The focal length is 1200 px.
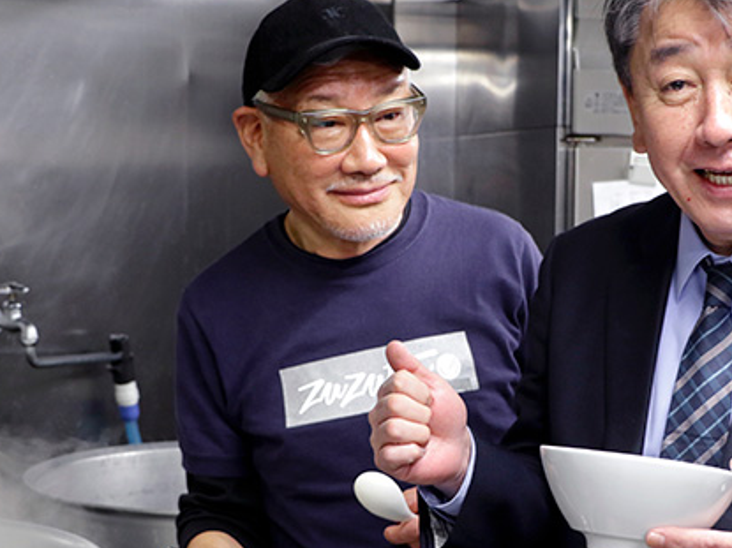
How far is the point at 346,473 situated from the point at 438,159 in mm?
2076

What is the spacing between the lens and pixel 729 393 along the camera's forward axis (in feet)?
3.60

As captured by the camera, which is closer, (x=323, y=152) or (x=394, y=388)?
(x=394, y=388)

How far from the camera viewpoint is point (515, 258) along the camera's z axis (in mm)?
1585

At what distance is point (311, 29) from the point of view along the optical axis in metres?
1.46

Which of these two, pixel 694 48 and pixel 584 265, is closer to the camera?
pixel 694 48

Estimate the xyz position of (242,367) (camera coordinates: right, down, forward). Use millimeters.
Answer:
(-156, 119, 1534)

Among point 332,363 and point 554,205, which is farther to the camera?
point 554,205

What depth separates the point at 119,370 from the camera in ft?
8.11

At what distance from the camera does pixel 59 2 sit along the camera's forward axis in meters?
2.37

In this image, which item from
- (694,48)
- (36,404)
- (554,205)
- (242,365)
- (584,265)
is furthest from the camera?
(554,205)

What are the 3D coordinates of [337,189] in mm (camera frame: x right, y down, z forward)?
(-34, -103, 1472)

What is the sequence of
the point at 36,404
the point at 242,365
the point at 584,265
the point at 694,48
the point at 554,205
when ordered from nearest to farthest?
the point at 694,48 < the point at 584,265 < the point at 242,365 < the point at 36,404 < the point at 554,205

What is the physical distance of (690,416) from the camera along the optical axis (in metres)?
1.12

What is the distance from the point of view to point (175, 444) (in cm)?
217

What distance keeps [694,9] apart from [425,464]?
1.62 ft

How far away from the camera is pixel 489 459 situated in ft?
4.02

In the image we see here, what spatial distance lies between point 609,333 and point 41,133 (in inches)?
57.5

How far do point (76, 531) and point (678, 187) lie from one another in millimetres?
1044

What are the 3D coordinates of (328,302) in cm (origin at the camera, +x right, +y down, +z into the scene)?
(-5, 4, 152)

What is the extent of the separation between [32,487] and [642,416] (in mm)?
1066

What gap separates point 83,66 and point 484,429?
4.33ft

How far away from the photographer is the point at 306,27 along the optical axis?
147cm
